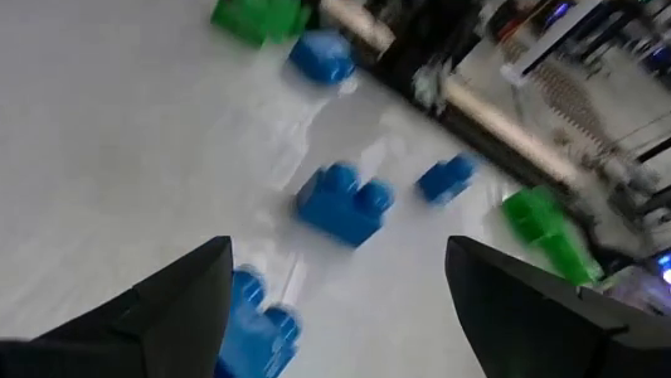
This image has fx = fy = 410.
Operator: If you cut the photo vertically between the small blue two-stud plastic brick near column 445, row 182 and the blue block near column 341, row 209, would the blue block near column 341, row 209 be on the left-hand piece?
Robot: yes
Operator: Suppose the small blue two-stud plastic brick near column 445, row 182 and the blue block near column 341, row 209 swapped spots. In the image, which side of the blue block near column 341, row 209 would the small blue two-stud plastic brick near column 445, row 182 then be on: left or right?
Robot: left
